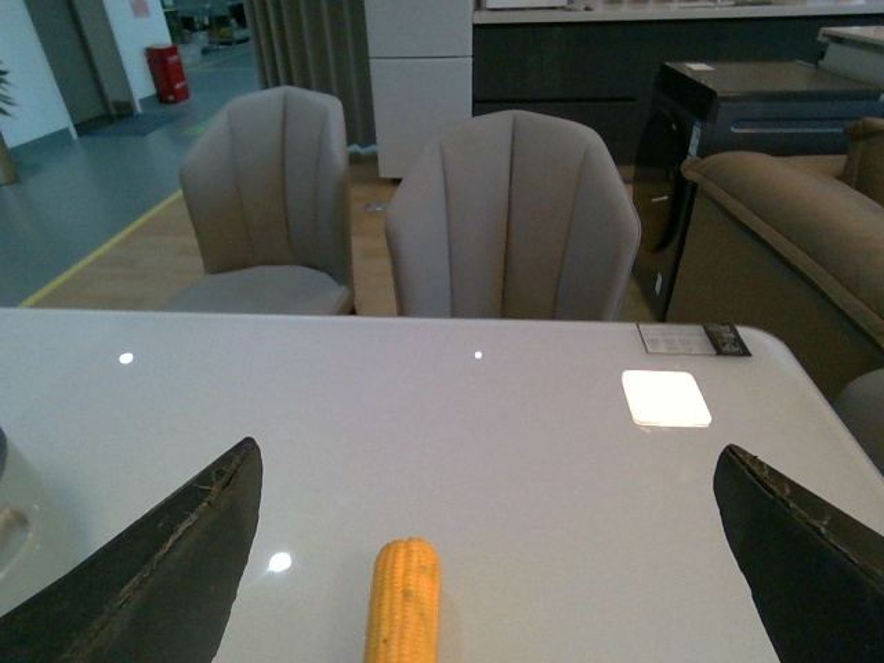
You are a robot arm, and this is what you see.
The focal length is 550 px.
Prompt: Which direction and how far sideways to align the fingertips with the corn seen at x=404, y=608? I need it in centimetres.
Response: left 3.4

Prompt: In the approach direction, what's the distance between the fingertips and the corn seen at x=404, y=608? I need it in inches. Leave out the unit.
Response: 6.0

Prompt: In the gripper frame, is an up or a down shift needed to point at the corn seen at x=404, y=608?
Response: down

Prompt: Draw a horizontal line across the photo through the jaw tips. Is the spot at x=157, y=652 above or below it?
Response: below

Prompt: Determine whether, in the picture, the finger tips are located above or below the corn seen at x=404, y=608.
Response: above

